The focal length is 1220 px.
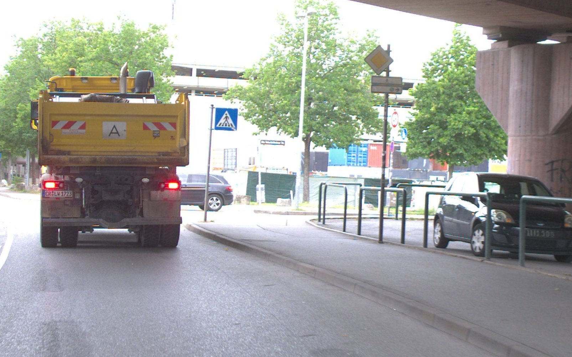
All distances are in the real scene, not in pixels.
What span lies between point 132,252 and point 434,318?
9.92m

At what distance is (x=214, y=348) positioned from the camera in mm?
10255

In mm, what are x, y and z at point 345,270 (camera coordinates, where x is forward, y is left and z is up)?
(16529, -808, -1239)

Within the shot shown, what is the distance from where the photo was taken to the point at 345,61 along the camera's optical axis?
63.9 m

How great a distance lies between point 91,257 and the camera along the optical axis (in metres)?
19.7

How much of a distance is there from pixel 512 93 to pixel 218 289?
50.5 ft

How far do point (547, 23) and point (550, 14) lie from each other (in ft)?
4.62

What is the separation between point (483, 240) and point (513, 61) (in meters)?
9.36

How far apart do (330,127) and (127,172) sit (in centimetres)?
4167

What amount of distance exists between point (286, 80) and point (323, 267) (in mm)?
48277

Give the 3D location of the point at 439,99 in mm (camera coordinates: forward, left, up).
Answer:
(65625, -8227, 4194)

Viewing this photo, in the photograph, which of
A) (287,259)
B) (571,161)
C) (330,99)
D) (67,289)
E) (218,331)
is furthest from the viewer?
(330,99)

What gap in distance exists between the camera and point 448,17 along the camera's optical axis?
92.3 feet

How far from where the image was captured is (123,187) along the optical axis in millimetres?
20888

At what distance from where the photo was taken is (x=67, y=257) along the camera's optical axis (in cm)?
1977

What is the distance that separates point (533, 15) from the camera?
2621cm

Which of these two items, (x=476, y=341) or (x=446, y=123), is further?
(x=446, y=123)

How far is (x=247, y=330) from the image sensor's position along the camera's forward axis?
37.2 ft

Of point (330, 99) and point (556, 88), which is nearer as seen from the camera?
point (556, 88)

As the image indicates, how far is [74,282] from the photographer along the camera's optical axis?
15.7m

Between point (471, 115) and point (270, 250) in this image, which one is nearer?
point (270, 250)

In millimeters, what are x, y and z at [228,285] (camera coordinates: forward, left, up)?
(15591, 735, -1357)

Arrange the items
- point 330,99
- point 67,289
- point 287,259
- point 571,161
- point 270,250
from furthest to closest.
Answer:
point 330,99 > point 571,161 > point 270,250 > point 287,259 > point 67,289
